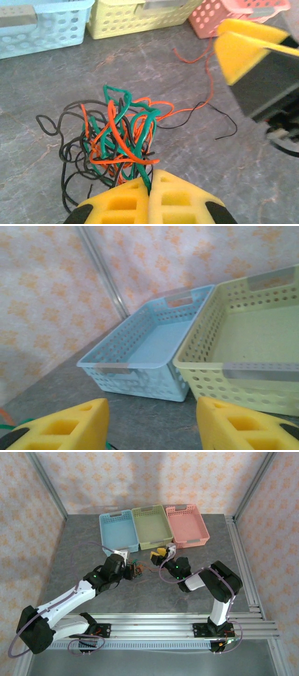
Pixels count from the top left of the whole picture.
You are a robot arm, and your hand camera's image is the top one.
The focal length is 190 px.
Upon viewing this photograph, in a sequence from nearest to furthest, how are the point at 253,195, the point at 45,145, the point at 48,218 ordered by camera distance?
the point at 48,218 < the point at 45,145 < the point at 253,195

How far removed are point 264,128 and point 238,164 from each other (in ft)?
0.351

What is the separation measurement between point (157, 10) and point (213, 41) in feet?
0.569

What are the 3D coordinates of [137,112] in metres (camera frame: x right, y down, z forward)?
(-0.018, 0.000, 0.271)

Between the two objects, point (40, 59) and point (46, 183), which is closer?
point (46, 183)

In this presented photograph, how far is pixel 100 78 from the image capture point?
268 mm

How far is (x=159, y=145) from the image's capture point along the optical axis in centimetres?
26.8

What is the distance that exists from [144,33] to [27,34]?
18.5cm

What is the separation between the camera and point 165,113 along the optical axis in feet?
0.950

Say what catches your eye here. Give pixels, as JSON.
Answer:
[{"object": "cable knot", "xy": [117, 136]}, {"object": "green strand", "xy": [143, 172]}]

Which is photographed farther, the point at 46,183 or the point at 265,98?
the point at 46,183

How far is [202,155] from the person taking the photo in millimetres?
289

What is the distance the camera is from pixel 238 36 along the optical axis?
5.35 inches

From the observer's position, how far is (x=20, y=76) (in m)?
0.228

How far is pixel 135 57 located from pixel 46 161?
19.7 centimetres

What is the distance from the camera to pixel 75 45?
0.270 m

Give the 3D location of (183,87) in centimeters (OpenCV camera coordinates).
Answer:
(5.8, -4.2, 32.1)

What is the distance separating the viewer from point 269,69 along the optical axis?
12.6cm
